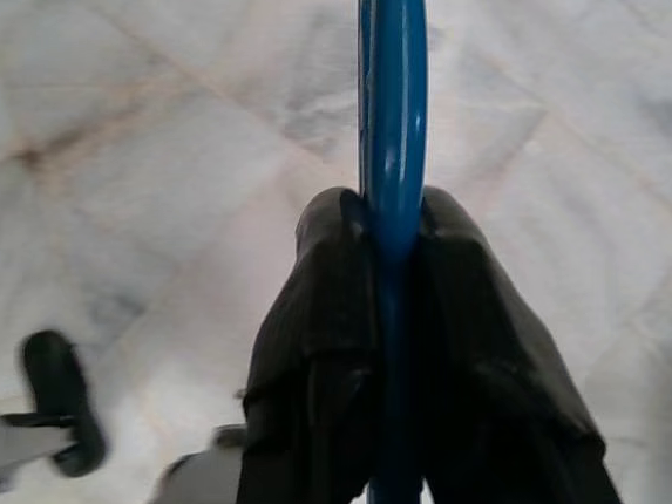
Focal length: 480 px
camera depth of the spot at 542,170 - 681 millimeters
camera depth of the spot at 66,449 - 599 millimeters
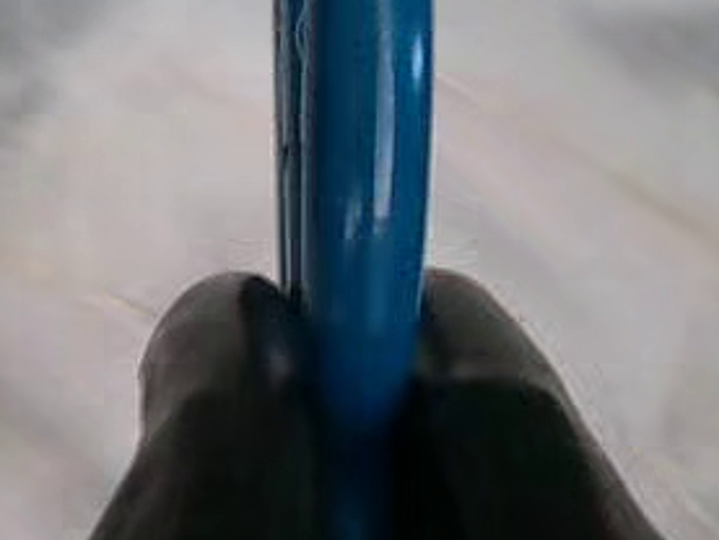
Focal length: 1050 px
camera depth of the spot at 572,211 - 808 millimeters
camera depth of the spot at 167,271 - 681 millimeters
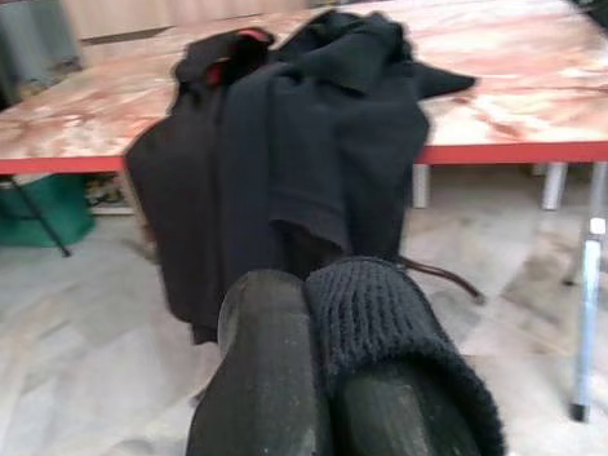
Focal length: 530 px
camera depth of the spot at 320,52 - 495 millimeters
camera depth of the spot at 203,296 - 555 millimeters
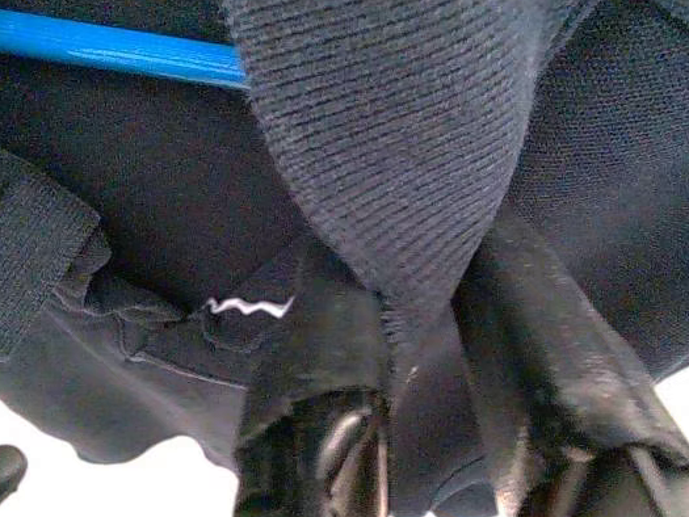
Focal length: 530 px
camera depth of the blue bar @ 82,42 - 100 millimeters
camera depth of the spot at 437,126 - 62 millimeters
